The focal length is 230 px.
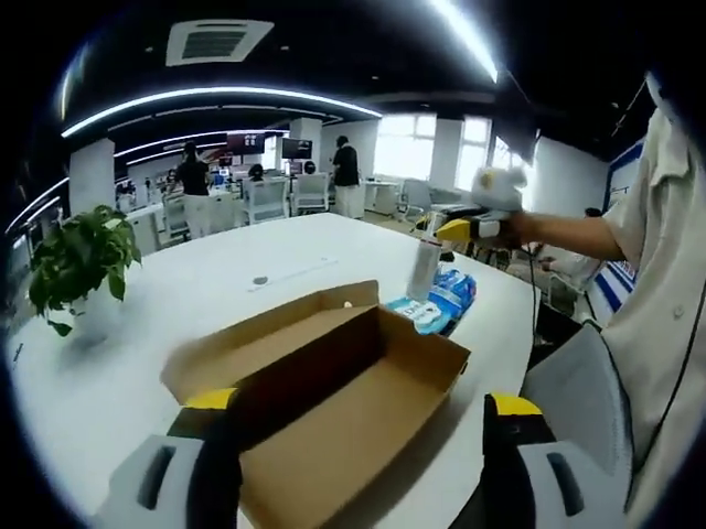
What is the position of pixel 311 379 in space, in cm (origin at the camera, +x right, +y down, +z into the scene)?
(-6.7, 11.9, 27.8)

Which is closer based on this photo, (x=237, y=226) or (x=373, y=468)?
(x=373, y=468)

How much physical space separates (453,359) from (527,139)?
1.193 m

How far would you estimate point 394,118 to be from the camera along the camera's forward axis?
4.201m

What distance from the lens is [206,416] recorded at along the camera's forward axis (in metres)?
0.068

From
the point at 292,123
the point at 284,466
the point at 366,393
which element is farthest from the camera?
the point at 292,123

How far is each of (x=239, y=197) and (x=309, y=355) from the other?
9.449ft

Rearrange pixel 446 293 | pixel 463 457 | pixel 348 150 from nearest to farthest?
1. pixel 463 457
2. pixel 446 293
3. pixel 348 150

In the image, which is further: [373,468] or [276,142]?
[276,142]

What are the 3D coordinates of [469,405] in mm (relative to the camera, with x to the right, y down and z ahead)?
(156, 174, 286)

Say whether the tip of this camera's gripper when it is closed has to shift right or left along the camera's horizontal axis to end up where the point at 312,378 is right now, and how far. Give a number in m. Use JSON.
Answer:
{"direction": "left", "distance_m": 0.063}

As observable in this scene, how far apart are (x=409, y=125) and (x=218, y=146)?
4.912m

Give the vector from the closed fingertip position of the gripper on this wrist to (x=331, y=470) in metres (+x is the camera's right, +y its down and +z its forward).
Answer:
(-0.033, 0.152, 0.073)

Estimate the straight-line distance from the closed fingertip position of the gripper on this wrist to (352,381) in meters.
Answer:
0.212

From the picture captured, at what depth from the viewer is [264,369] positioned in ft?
0.715

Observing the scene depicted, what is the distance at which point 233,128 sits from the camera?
13.973ft

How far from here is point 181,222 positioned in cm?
212.8

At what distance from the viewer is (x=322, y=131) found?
5.407m

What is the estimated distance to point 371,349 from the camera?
0.357m

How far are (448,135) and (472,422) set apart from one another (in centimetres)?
492.0

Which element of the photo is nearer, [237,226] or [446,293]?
[446,293]

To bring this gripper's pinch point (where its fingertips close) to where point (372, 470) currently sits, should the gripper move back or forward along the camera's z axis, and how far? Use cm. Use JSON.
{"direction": "forward", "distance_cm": 7.6}

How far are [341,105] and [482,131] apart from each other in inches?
113.99

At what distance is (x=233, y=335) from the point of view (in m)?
0.327

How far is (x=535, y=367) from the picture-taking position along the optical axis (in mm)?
334

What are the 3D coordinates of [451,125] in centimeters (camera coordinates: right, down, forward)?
(173.4, -321.0, 352.3)

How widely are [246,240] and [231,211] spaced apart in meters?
2.273
